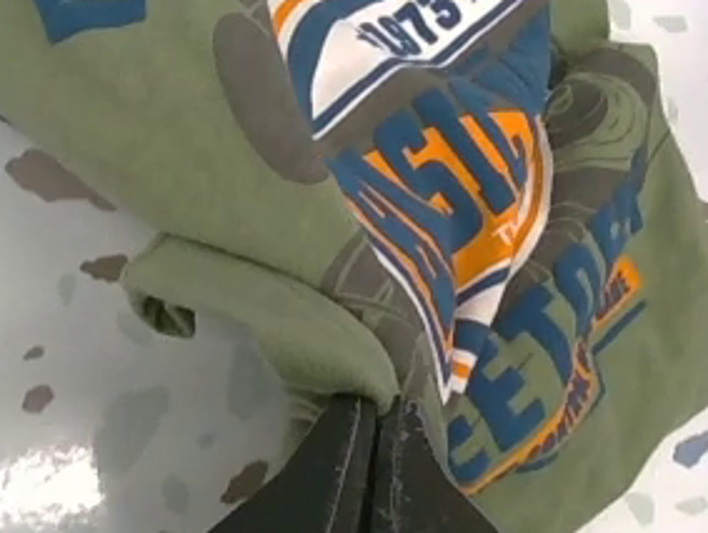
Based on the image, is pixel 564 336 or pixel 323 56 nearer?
pixel 323 56

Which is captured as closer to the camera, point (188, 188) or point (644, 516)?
point (188, 188)

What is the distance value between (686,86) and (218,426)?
205mm

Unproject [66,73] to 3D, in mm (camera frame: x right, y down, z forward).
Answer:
(-58, -39, 202)

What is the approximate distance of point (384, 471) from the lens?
11.0cm

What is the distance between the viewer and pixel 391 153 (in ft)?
0.720

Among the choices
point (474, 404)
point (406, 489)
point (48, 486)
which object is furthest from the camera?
point (48, 486)

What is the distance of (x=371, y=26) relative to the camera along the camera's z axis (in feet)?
0.785

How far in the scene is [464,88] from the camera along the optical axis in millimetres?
237

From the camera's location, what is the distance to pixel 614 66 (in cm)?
30.4

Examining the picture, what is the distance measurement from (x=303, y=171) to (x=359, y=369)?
0.047 meters

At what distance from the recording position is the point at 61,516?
274 millimetres

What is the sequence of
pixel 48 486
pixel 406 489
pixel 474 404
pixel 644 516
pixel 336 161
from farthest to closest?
1. pixel 644 516
2. pixel 48 486
3. pixel 474 404
4. pixel 336 161
5. pixel 406 489

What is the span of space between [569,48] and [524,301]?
10.6cm

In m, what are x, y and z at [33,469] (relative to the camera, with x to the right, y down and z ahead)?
(-0.086, 0.055, 0.271)

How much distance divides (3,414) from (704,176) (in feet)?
0.817

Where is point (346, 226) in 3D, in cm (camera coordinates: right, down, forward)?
(-0.1, -0.7, 17.7)

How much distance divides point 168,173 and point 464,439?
0.095m

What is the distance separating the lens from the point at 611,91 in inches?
11.65

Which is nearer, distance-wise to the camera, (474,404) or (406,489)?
(406,489)

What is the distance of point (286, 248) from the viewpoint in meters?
0.175

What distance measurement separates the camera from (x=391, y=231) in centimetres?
20.3

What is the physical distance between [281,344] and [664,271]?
19.1cm
